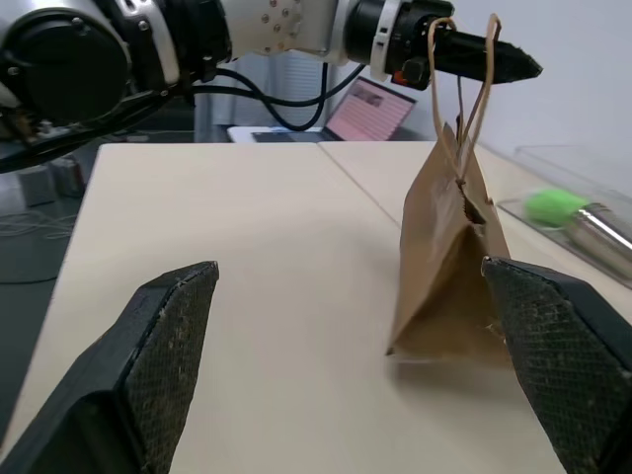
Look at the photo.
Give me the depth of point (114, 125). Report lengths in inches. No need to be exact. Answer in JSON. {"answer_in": 10}
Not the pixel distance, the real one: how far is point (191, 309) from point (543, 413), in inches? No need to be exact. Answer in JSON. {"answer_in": 3}
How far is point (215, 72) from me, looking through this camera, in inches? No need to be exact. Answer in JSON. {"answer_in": 11}
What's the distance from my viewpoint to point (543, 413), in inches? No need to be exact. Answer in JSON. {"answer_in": 3}
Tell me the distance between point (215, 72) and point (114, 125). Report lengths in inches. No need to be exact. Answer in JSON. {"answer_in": 3}
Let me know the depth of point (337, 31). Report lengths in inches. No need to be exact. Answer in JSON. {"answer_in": 11}
